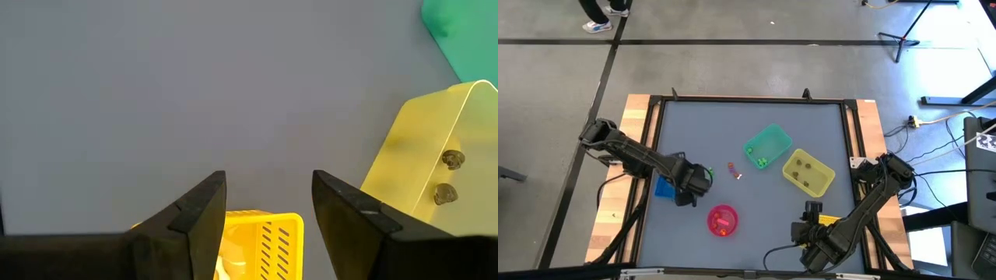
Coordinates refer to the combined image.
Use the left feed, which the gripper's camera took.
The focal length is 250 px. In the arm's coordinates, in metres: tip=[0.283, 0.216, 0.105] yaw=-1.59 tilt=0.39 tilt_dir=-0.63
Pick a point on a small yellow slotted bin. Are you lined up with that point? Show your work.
Small yellow slotted bin: pixel (261, 237)
Where the gripper would land: (231, 154)
Error right in the image ≈ 0.025 m
Error up in the image ≈ -0.072 m
Image right, in the arm's axes = (cos(yaw), sin(yaw)) = (cos(-1.59), sin(-1.59)) = (-0.019, -1.000)
Image up, in the arm's axes = (-sin(yaw), cos(yaw)) = (1.000, -0.019)
Move = error right * image right + error up * image up = 0.025 * (-0.019, -1.000) + (-0.072) * (1.000, -0.019) = (-0.072, -0.024) m
Target = tip + move = (0.283, 0.216) + (-0.072, -0.024) = (0.211, 0.192) m
Length of the move = sqrt((-0.072)^2 + (-0.024)^2) = 0.076 m
Lined up (within 0.02 m)? 0.076 >= 0.02, so no
